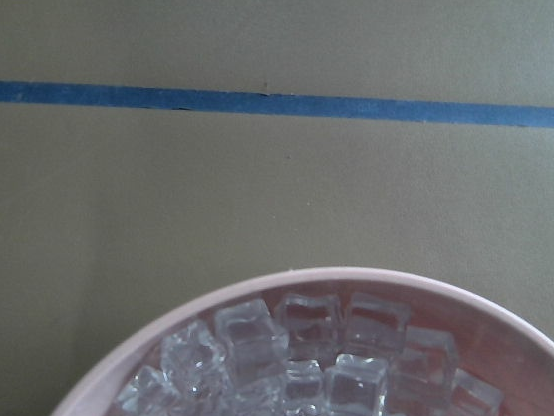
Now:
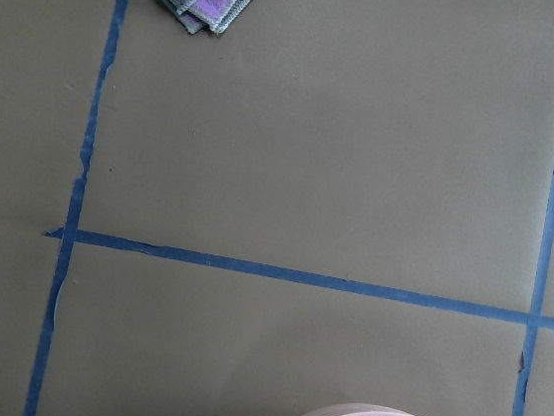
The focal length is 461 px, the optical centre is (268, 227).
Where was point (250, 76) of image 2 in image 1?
out of view
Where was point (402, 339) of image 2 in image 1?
[375, 181]
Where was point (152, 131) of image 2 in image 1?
out of view
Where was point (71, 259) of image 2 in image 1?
out of view
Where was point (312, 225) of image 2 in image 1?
[190, 6]
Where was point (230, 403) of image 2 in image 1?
[97, 327]
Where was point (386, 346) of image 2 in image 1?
[349, 197]
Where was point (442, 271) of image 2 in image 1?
[431, 56]
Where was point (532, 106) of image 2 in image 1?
out of view
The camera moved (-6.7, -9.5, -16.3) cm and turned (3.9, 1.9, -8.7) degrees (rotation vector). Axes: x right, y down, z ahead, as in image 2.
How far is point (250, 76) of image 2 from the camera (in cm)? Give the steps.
Match in image 1: out of view, so can't triangulate
Estimated depth ~ 39.2 cm
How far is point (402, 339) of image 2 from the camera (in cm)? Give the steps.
Match in image 1: (375, 181)
Lens distortion: small
With the camera's turn undone = (375, 181) rotated by (-3.9, -1.9, 8.7) degrees = (362, 228)
Shift in y = 228 - 339 = -111 px
Pixels from centre = 228 - 227 = 1 px
Depth = (focal length * move down - pixels from centre * move ahead) / shift = (461 * (-9.5) - 1 * (-16.3)) / (-111) = (-4379.5 - (-16.3)) / (-111) = -4363.2 / (-111) = 39.3 cm
